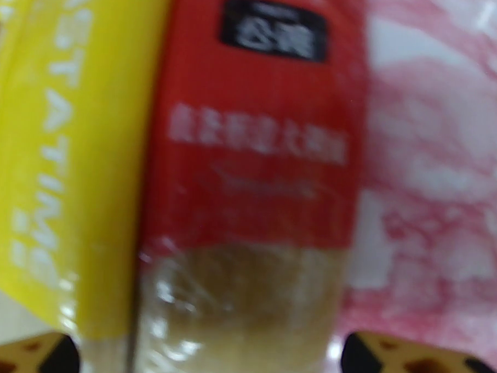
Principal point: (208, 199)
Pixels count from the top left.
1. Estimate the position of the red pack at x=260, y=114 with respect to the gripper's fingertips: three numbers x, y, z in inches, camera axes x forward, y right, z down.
(1.1, 0.6, -2.8)
